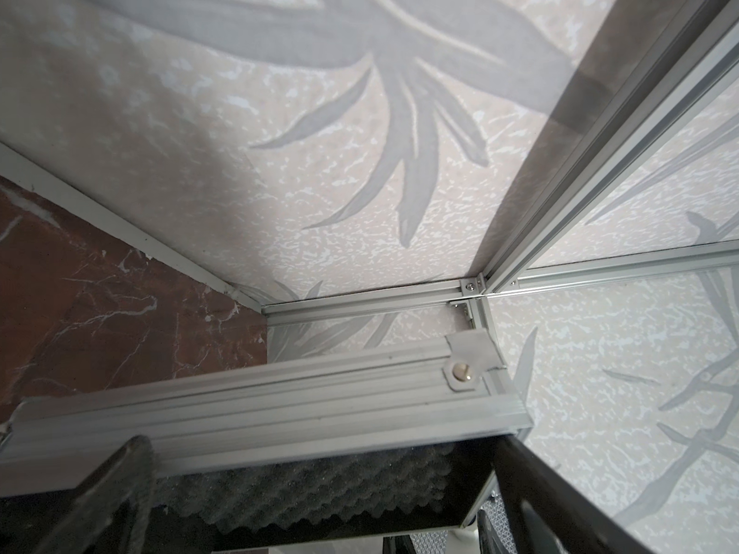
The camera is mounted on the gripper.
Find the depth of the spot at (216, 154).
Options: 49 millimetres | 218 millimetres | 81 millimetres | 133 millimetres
218 millimetres

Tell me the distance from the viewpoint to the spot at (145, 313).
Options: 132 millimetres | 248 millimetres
248 millimetres

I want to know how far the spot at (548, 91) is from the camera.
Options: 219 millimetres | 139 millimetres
219 millimetres

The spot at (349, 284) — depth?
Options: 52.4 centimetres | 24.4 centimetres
52.4 centimetres

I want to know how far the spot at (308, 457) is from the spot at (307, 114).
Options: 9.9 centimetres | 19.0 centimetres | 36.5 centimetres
19.0 centimetres

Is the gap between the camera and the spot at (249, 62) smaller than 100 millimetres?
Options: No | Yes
No

